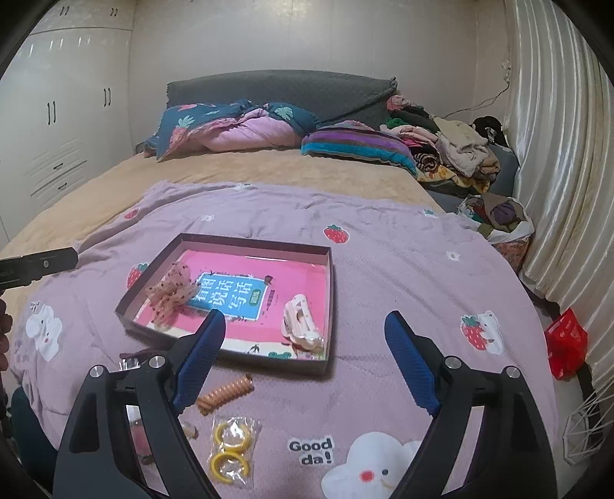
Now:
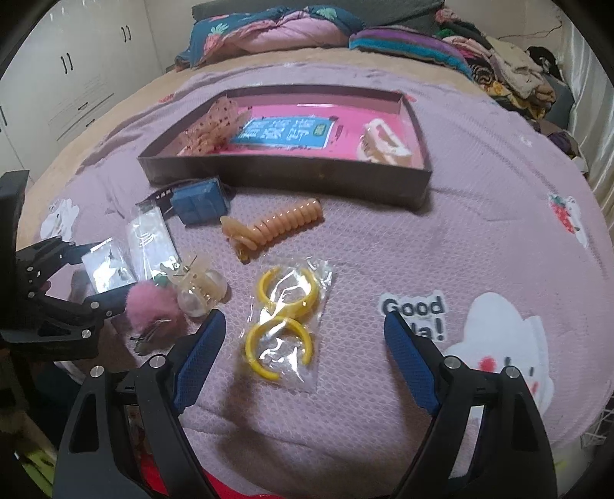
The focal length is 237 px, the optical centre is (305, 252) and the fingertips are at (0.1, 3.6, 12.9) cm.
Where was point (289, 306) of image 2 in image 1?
[233, 447]
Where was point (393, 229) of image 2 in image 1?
[301, 395]
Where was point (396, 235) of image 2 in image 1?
[302, 399]
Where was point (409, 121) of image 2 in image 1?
[329, 285]
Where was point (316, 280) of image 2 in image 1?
[248, 432]
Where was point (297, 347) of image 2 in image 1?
[240, 466]
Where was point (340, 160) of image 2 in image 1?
[264, 356]
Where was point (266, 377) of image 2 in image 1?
[224, 481]
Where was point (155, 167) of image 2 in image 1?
[128, 323]
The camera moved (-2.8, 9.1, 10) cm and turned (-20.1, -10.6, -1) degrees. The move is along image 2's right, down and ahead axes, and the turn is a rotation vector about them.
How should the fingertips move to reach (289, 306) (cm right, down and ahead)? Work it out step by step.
Match in image 1: (233, 447)
Lens distortion: too large to triangulate
Estimated depth ≈ 13.5 cm
Right of the camera = (x − centre x) × depth / focal length = (289 − 305) × 13.5 / 237 = -0.9 cm
Down from the camera = (y − centre y) × depth / focal length = (306 − 252) × 13.5 / 237 = 3.1 cm
Offset = (right, down, depth) − fingertips = (-0.9, 3.1, 13.5) − (0.1, 3.6, 12.9) = (-1.0, -0.5, 0.6) cm
Is that point where the fingertips would close? maybe
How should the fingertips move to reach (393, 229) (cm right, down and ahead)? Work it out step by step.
Match in image 1: (301, 395)
Lens distortion: too large to triangulate
Estimated depth ≈ 17.2 cm
Right of the camera ≈ 6.8 cm
Down from the camera ≈ -1.8 cm
Offset = (right, down, depth) − fingertips = (6.8, -1.8, 17.2) − (0.1, 3.6, 12.9) = (6.7, -5.4, 4.3) cm
Is that point where the fingertips would close? no
